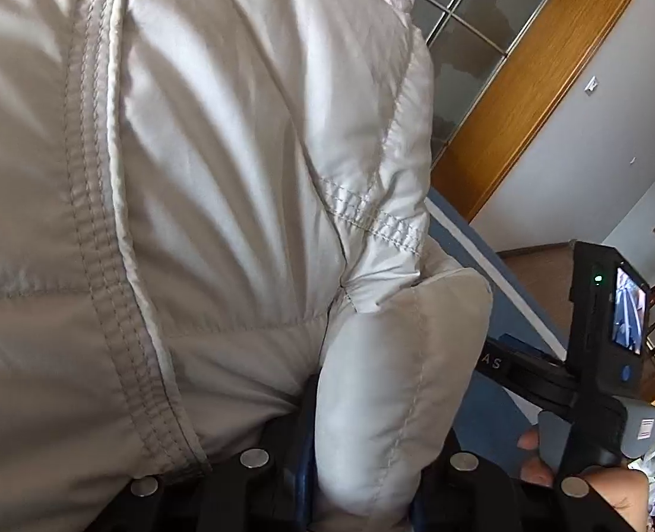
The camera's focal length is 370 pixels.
Input: Between the surface at [211, 250] and the surface at [244, 500], what's the distance?
(A) 8.8 cm (B) 5.5 cm
Output: B
Input: Is the surface at [109, 322] more than 10 cm from where the picture was taken?
(A) Yes (B) No
Output: B
Input: Is the surface at [247, 463] in front of the surface at [140, 526], as seen from the camera?
(A) No (B) Yes
Output: A
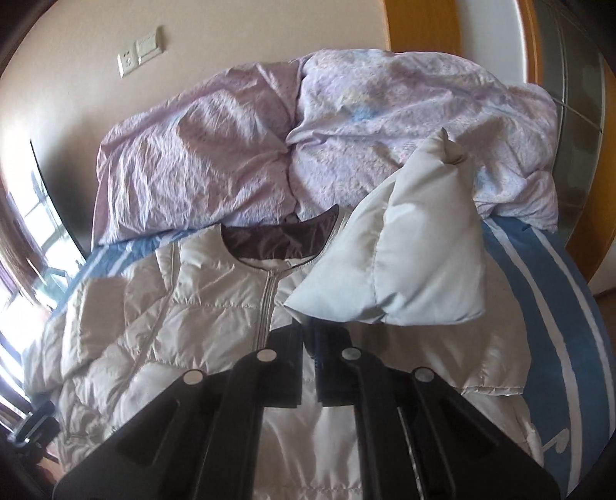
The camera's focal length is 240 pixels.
Input: Between the surface at [372, 376] and the surface at [397, 114], what's the distance?
(A) 76.9 cm (B) 35.6 cm (C) 16.5 cm (D) 165.9 cm
Output: B
Input: Is the surface at [177, 343] more than 10 cm from where the picture was taken?
(A) Yes (B) No
Output: A
Input: Is the surface at [397, 114] in front of the surface at [372, 376], as seen from the camera?
(A) Yes (B) No
Output: B
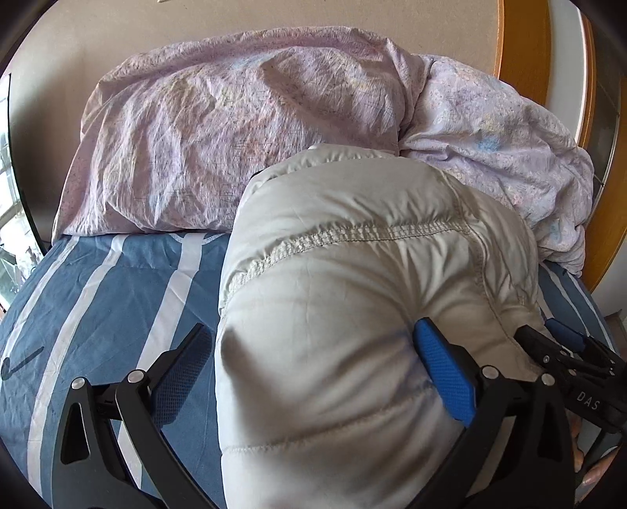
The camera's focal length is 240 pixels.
Input: Between the surface at [194, 274] and the surface at [418, 239], what's the distance?
(A) 13.9 cm (B) 35.8 cm (C) 22.4 cm
Output: C
Input: Is the surface at [310, 225] more than 30 cm from where the picture was taken?
(A) Yes (B) No
Output: B
Input: Is the surface at [409, 199] in front of the surface at [138, 313], as seen from the camera?
(A) No (B) Yes
Output: B
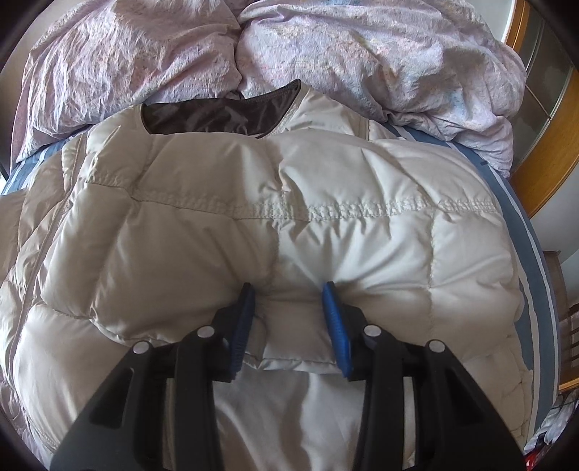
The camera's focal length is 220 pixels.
Input: Between the surface at [453, 119] and the surface at [126, 242], what's the distance?
(A) 44.5 cm (B) 27.2 cm (C) 16.6 cm
Output: A
Input: Is the surface at [453, 119] more than 52 cm from where the picture was taken?
(A) Yes (B) No
Output: B
Input: Is the surface at [358, 414] in front of the surface at [212, 178], as seen from the camera?
(A) No (B) Yes
Output: B
